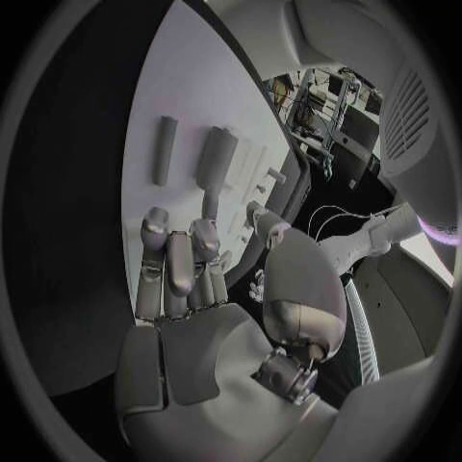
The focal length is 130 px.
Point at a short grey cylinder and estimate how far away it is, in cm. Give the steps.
Pixel: (167, 127)
Opposite edges: (157, 184), (169, 116)
Size in the image = √((169 - 157)² + (184 - 116)²) = 69 px
Actual size ≈ 5.0 cm
Distance from the camera = focal length · actual size / size in the image = 130 · 5.0 / 69 = 9.4 cm
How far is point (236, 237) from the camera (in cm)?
35.2
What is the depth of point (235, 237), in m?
0.346
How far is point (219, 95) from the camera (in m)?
0.114
